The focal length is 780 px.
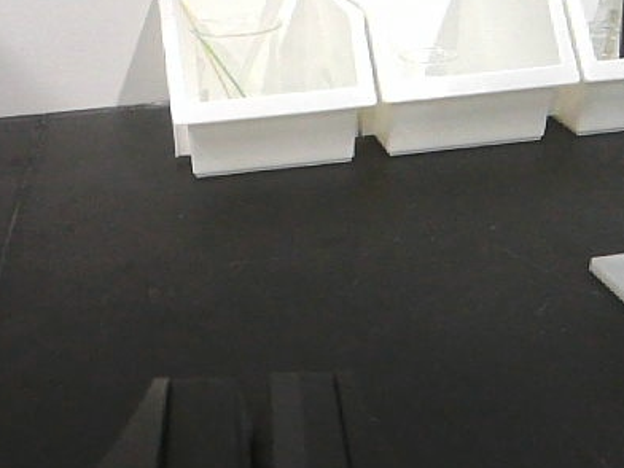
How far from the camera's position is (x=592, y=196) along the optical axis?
56.4 cm

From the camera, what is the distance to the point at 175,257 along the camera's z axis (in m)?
0.502

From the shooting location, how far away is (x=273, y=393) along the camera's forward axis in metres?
0.103

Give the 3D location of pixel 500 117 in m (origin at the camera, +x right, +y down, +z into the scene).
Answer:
(0.149, -0.094, 0.635)

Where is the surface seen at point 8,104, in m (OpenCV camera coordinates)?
(-0.305, -0.131, 0.758)

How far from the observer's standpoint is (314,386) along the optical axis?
10.6 cm

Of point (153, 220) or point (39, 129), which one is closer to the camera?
point (153, 220)

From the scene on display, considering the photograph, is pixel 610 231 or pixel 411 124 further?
pixel 411 124

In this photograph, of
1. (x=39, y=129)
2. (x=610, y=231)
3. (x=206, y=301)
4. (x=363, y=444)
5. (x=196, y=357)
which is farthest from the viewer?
(x=39, y=129)

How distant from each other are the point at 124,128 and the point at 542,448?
1.642ft

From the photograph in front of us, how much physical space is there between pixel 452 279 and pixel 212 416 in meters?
0.380

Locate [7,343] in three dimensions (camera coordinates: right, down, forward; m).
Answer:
(-0.171, 0.061, 0.423)

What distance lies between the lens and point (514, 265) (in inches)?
19.07

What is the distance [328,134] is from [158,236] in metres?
0.165

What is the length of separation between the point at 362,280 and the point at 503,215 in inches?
5.08

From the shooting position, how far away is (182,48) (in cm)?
59.8

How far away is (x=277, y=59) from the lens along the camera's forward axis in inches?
29.98

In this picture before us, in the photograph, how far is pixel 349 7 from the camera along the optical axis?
63.1 centimetres

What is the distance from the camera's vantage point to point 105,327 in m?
0.435

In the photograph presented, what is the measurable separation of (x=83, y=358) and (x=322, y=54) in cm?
39.1

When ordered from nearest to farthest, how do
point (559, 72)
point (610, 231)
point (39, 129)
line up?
1. point (610, 231)
2. point (559, 72)
3. point (39, 129)
